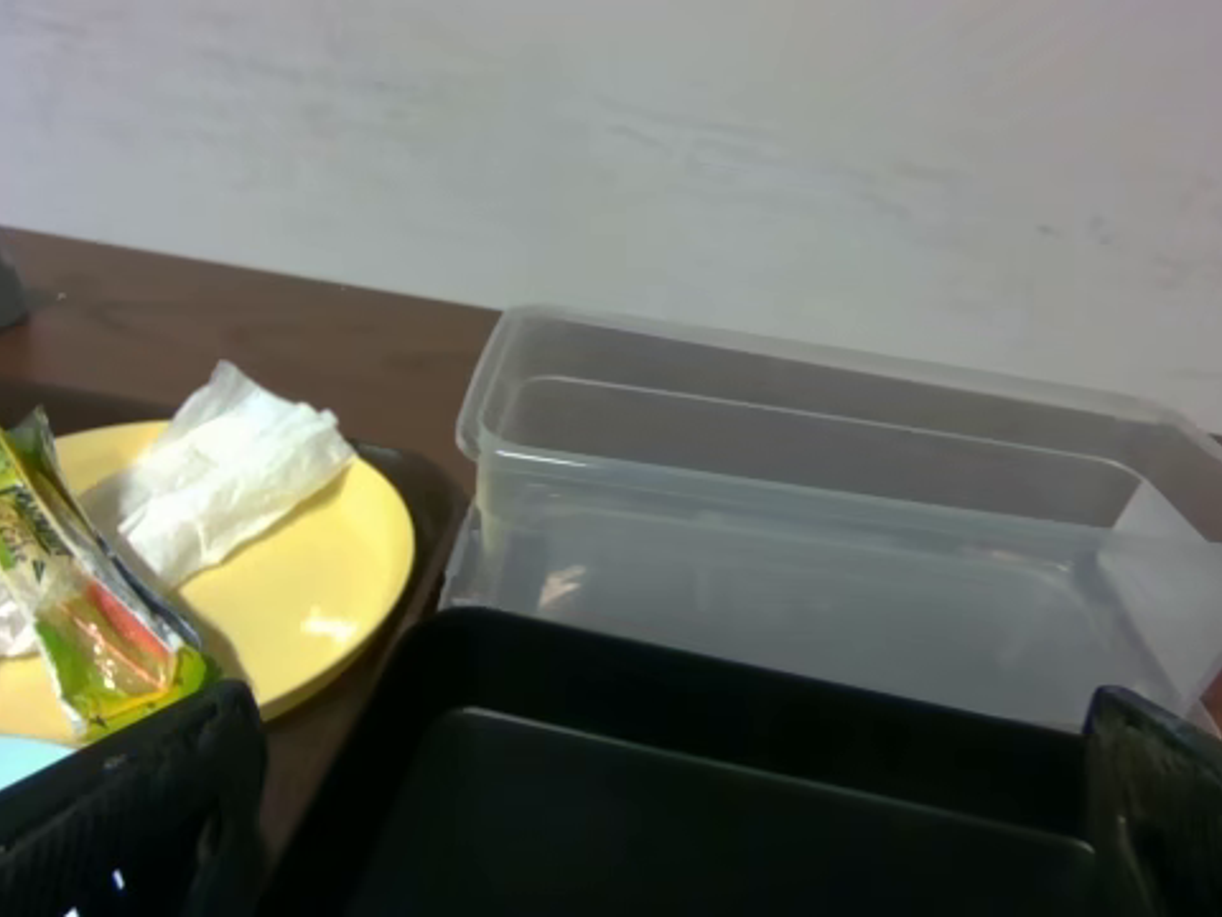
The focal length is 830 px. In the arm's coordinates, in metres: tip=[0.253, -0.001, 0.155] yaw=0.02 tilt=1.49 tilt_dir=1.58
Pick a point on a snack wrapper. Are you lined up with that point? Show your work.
Snack wrapper: at (126, 663)
Where the gripper would land if lowered straight down: below the image
Error right in the image: about -0.156 m
Error up in the image: about 0.132 m
Image right, in the arm's axes = (cos(yaw), sin(yaw)) = (cos(0.02), sin(0.02)) = (1.000, 0.020)
Image up, in the arm's axes = (-sin(yaw), cos(yaw)) = (-0.020, 1.000)
Move = error right * image right + error up * image up = -0.156 * (1.000, 0.020) + 0.132 * (-0.020, 1.000) = (-0.159, 0.129) m
New position = tip + move = (0.253, -0.001) + (-0.159, 0.129) = (0.094, 0.128) m
Distance to move = sqrt((-0.159)^2 + 0.129^2) = 0.205 m
Lined up (within 0.02 m)? 0.205 >= 0.02, so no
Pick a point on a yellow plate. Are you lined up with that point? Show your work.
Yellow plate: at (291, 602)
Where the gripper would land if lowered straight down: below the image
Error right in the image: about -0.127 m
Error up in the image: about 0.189 m
Image right, in the arm's axes = (cos(yaw), sin(yaw)) = (cos(0.02), sin(0.02)) = (1.000, 0.020)
Image up, in the arm's axes = (-sin(yaw), cos(yaw)) = (-0.020, 1.000)
Move = error right * image right + error up * image up = -0.127 * (1.000, 0.020) + 0.189 * (-0.020, 1.000) = (-0.131, 0.186) m
New position = tip + move = (0.253, -0.001) + (-0.131, 0.186) = (0.122, 0.185) m
Distance to move = sqrt((-0.131)^2 + 0.186^2) = 0.228 m
Lined up (within 0.02 m)? 0.228 >= 0.02, so no
